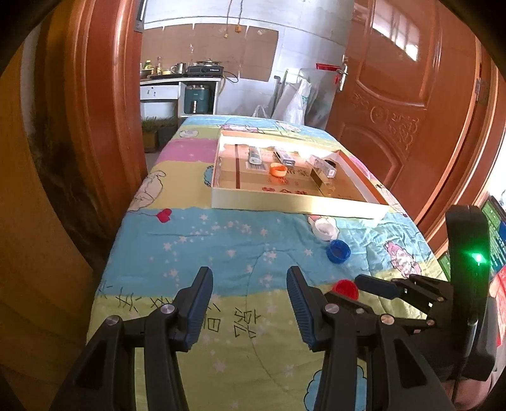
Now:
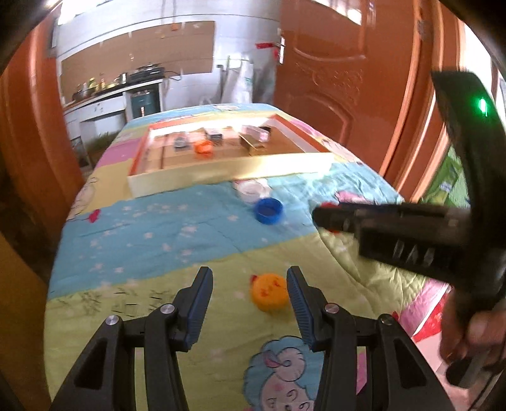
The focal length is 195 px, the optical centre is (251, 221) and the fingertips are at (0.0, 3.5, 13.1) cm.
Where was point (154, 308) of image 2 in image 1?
[237, 325]
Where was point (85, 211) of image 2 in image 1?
[152, 207]
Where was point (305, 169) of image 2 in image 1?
[364, 215]
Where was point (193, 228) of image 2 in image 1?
[273, 255]
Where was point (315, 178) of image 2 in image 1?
[371, 226]
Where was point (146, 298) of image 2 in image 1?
[230, 315]
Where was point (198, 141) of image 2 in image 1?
[272, 163]
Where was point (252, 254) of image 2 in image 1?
[324, 288]
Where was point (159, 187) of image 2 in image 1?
[239, 204]
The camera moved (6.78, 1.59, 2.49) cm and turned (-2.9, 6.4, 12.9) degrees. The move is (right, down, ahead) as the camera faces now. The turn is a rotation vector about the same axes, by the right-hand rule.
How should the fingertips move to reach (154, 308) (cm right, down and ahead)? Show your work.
Same point in image 1: (237, 325)
Lens distortion: too large to triangulate
Estimated depth ≈ 12.9 cm
Right of the camera ≈ -7.7 cm
Down from the camera ≈ 6.9 cm
From the fingertips = (right, down, depth) − fingertips = (-7.7, 6.9, 12.9) − (0.0, 3.5, 13.1) = (-7.7, 3.4, -0.2) cm
Is that point where the fingertips would close? no
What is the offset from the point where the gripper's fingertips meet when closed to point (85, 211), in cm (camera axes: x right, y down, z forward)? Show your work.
Same point in image 1: (152, 207)
Lens distortion: too large to triangulate
Estimated depth ≈ 19.4 cm
Right of the camera ≈ -22.6 cm
Down from the camera ≈ -1.3 cm
From the fingertips = (right, down, depth) − fingertips = (-22.6, -1.3, 19.4) − (0.0, 3.5, 13.1) = (-22.6, -4.8, 6.3) cm
Is that point where the fingertips would close? no
